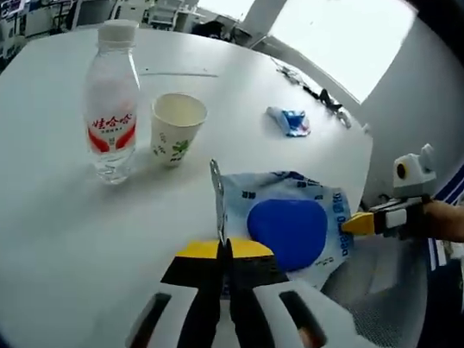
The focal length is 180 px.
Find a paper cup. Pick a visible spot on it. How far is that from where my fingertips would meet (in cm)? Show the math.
Where the fingertips would meet: at (215, 232), depth ≈ 12.4 cm
Paper cup: at (178, 117), depth ≈ 24.7 cm
Ahead = object depth - fingertip depth = 24.7 - 12.4 = 12.3 cm
Right of the fingertips ≈ -5.4 cm
Down from the fingertips ≈ -11.3 cm
Distance = √(ahead² + right² + down²) = √(12.3² + (-5.4)² + (-11.3)²) = 17.6 cm
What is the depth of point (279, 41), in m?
2.14
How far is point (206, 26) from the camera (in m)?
2.06
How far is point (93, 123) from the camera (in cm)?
12.3
